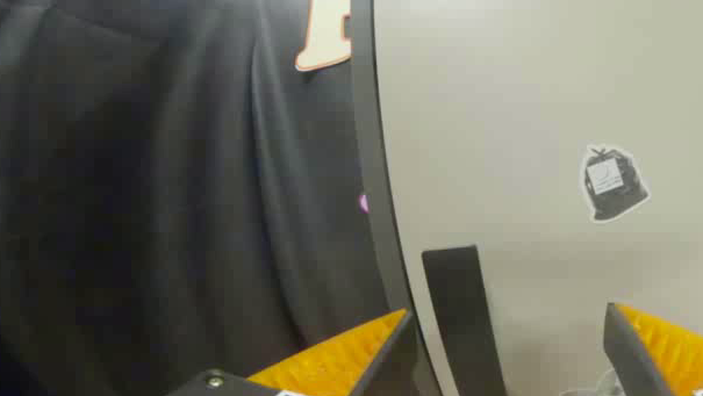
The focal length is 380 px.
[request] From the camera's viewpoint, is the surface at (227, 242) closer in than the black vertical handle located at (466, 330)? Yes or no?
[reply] No
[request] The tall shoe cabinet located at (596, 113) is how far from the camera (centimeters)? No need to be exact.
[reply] 17 centimeters
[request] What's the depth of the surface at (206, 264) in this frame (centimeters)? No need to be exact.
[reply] 79 centimeters
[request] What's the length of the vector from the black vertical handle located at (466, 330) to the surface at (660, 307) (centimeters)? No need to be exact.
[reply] 12 centimeters
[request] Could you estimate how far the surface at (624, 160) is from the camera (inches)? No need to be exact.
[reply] 7 inches
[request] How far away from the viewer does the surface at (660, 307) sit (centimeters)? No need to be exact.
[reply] 17 centimeters
